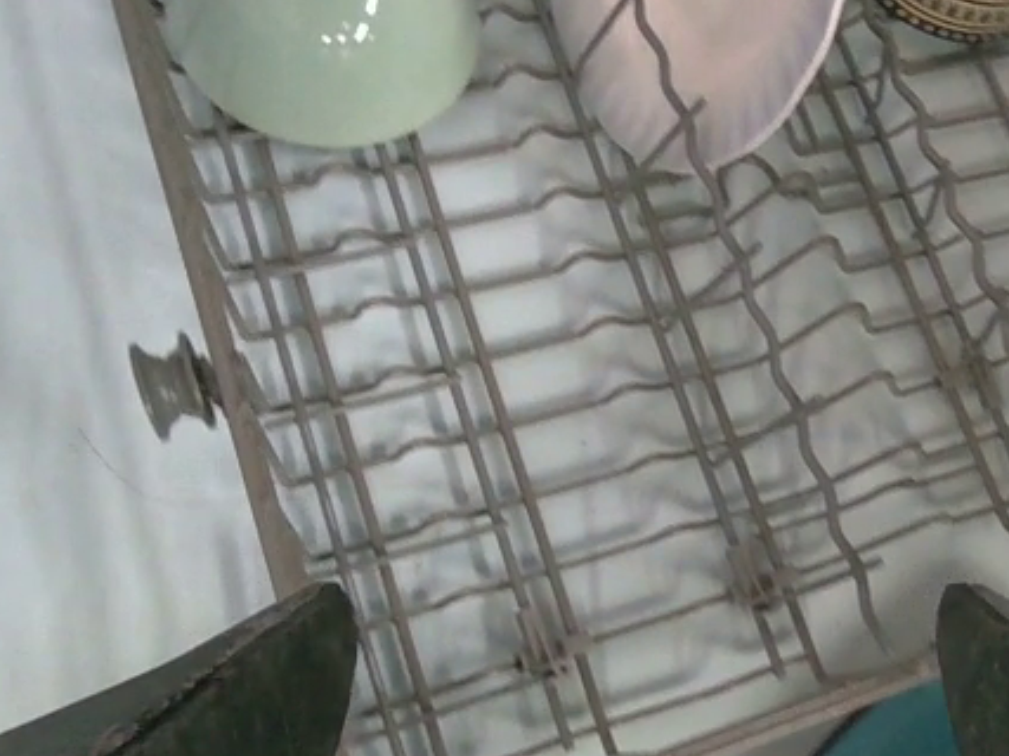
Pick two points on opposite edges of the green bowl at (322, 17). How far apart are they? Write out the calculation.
Real size ≈ 11.4 cm
Edges: (166, 33), (476, 33)
Apparent size = 476 - 166 = 310 px
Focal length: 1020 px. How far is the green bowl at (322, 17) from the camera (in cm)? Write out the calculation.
Depth = focal length · real size / apparent size = 1020 · 11.4 / 310 = 37.5 cm
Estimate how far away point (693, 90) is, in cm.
36.7
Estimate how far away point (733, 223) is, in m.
0.426
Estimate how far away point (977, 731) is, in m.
0.132
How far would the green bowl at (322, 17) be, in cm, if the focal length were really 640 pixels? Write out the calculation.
Depth = focal length · real size / apparent size = 640 · 11.4 / 310 = 23.5 cm
